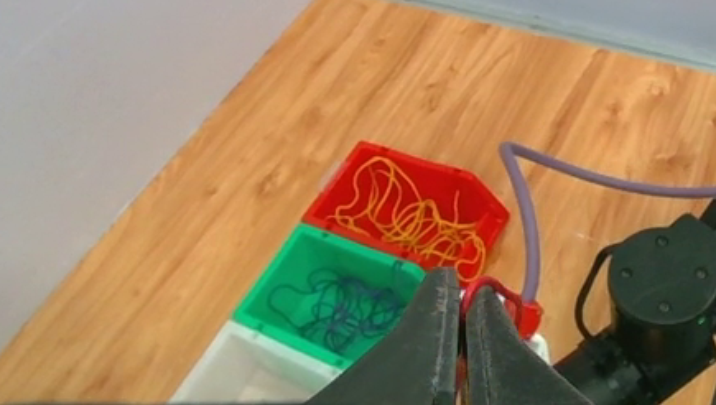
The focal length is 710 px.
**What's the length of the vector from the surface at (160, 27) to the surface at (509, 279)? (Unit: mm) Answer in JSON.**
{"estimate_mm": 509}

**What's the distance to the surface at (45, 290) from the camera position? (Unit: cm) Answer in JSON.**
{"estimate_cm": 86.4}

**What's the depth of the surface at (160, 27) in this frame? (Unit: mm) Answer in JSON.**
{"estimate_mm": 886}

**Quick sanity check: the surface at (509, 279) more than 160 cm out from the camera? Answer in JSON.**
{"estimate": false}

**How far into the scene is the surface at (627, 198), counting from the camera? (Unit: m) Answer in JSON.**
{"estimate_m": 0.760}

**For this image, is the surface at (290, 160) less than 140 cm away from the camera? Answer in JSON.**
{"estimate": true}

